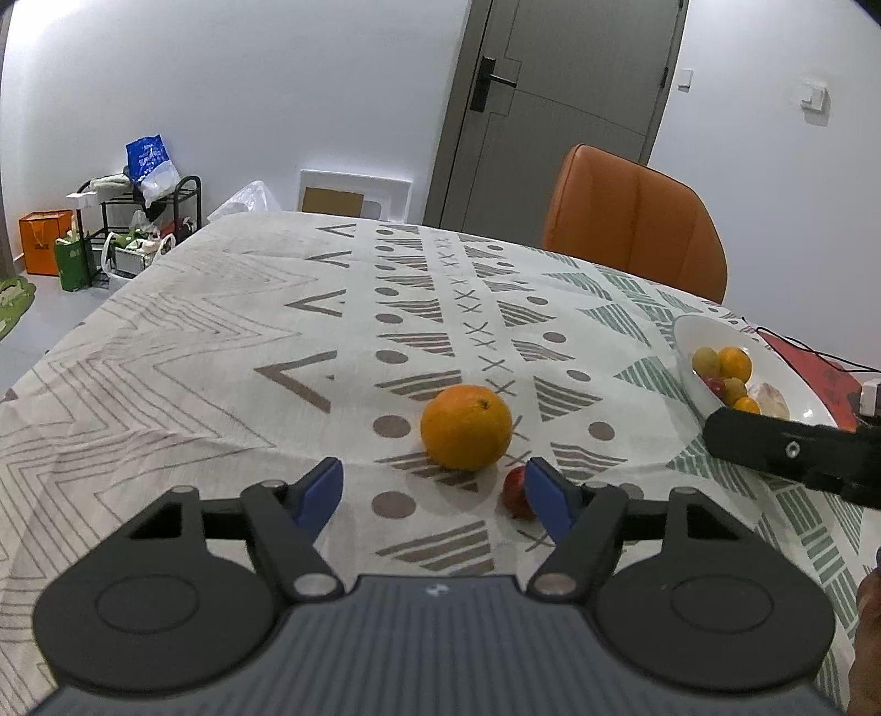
1. distance the orange at (x=466, y=428) and the rack at (x=99, y=239)
[cm] Digits only.
217
2. With the gripper opened to 6.8 cm, will the orange at (x=466, y=428) fit between the fingers?
yes
3. which of the orange at (x=466, y=428) and the rack at (x=99, y=239) does the camera see from farther away
rack
